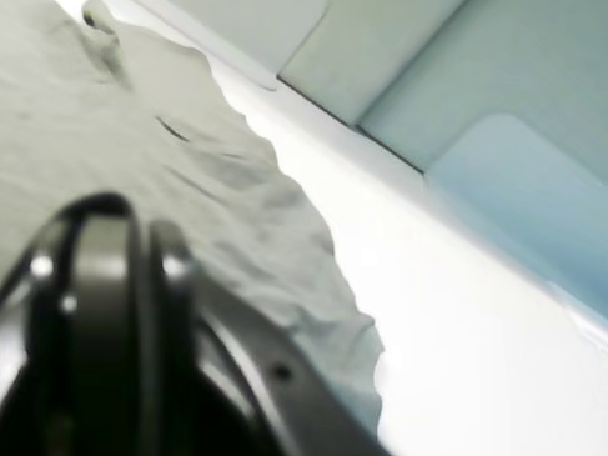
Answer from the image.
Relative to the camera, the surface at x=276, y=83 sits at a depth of 30.3 inches.
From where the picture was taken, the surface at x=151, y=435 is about 3.6 inches away.
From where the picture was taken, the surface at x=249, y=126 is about 23.3 inches away.
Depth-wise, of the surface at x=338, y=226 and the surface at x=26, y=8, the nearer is the surface at x=26, y=8.
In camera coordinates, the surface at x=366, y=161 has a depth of 30.0 inches.
